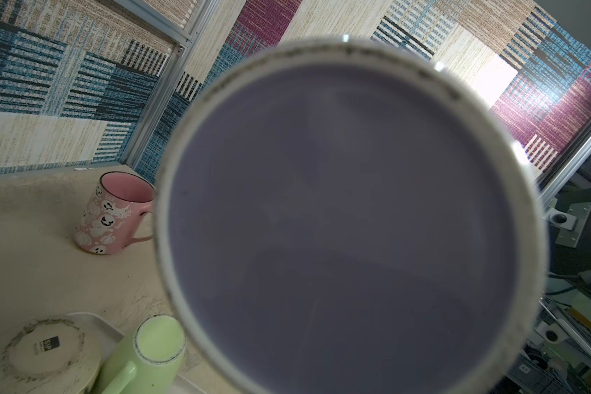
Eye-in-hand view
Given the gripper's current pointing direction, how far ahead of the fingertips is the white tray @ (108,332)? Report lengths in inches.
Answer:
5.2in from the fingertips.
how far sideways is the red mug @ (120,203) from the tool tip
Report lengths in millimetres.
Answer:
308mm left to line up with the red mug @ (120,203).
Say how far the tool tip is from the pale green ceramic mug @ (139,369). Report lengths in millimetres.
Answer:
264mm from the fingertips.
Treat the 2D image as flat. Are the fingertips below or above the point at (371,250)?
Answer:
In the 2D image, the fingertips are below the point at (371,250).
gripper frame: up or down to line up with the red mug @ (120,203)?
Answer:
For pointing at the red mug @ (120,203), the required vertical shift in the gripper's frame is down.
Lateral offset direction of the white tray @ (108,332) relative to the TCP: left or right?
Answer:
From what I can see, left.
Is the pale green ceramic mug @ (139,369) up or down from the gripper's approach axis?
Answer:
In gripper coordinates, the vertical direction toward the pale green ceramic mug @ (139,369) is down.
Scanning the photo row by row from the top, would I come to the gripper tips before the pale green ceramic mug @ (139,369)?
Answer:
Yes.
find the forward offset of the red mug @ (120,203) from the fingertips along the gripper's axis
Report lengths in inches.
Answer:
Something like 10.2in.
